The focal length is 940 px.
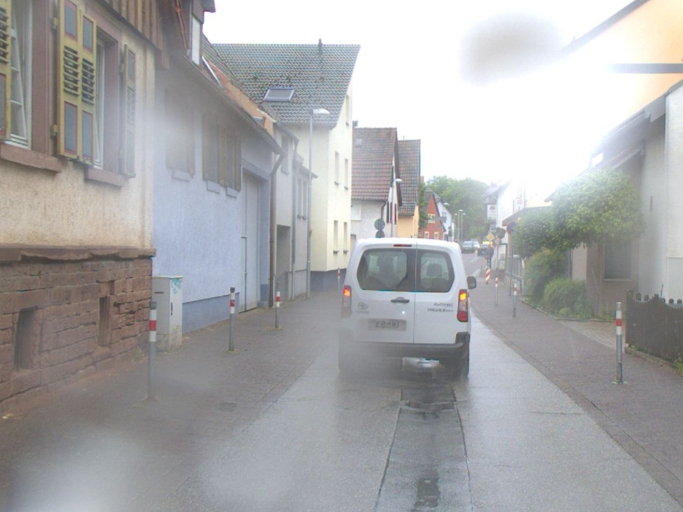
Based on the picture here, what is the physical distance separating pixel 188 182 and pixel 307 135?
21.7 metres

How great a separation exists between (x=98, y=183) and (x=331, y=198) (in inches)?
1105

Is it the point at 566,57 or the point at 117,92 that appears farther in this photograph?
the point at 566,57

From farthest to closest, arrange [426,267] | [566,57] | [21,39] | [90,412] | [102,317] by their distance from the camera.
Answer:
[566,57] > [426,267] > [102,317] > [21,39] > [90,412]

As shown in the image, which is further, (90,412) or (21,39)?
(21,39)

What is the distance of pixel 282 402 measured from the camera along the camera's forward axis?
9.90 meters

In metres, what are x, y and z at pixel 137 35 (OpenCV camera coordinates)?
(-2.61, -2.71, 12.34)

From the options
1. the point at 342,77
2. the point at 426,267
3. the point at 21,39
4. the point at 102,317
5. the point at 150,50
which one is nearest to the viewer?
the point at 21,39

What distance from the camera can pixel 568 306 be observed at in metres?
26.0

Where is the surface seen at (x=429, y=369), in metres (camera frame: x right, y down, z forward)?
(1.12, 1.37, 11.93)

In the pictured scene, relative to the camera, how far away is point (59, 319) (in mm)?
9447

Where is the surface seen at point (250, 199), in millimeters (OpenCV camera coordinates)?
(-2438, -1450, 25681)

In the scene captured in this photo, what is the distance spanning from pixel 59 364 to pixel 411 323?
435 cm

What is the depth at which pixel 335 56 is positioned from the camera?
44.4 m

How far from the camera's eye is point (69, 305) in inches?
385

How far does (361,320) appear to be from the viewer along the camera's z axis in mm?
12007

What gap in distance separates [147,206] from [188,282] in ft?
14.3

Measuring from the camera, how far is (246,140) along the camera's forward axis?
2334 centimetres

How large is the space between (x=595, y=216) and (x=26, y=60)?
1760cm

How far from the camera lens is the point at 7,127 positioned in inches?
318

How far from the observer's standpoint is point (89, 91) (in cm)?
1019

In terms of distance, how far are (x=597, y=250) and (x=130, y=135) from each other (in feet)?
59.4
